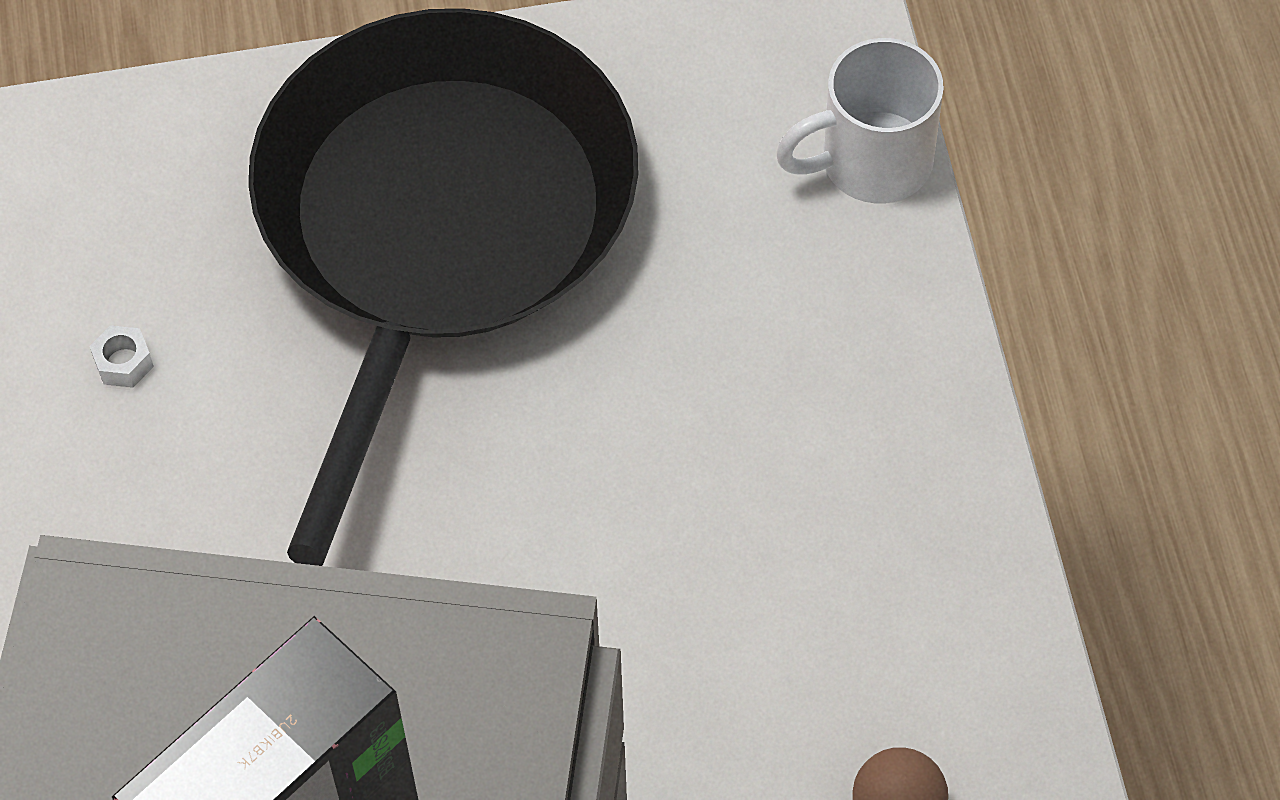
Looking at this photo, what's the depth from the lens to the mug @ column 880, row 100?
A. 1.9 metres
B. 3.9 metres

A

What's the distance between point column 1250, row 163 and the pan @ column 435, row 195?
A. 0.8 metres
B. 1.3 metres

B

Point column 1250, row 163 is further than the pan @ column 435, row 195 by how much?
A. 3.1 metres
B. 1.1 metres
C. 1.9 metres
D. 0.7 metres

B

